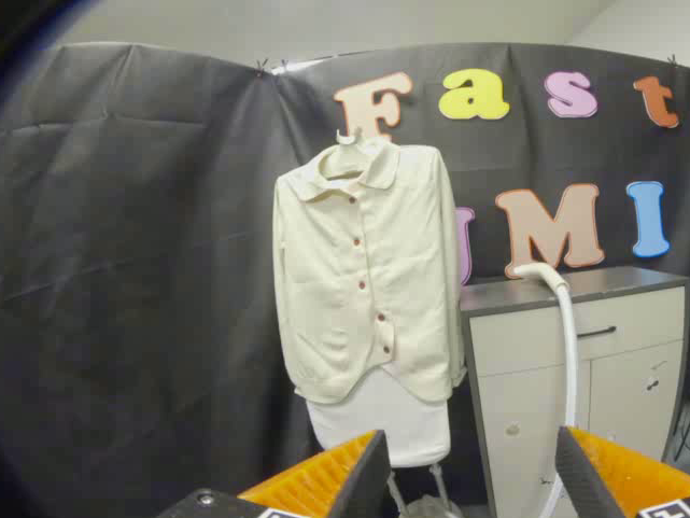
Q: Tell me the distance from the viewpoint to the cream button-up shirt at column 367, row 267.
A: Around 74.8 centimeters.
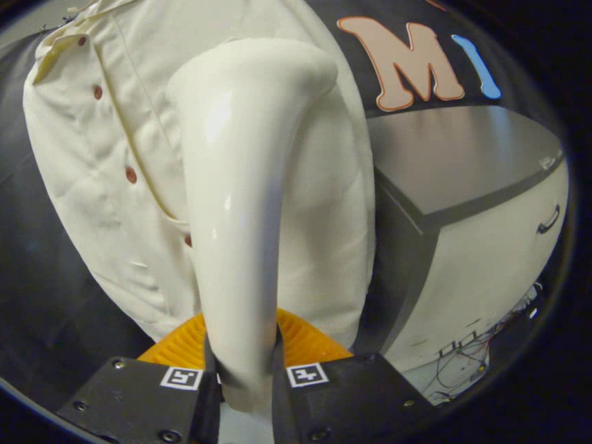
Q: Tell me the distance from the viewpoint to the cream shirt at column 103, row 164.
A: Around 14.5 centimeters.
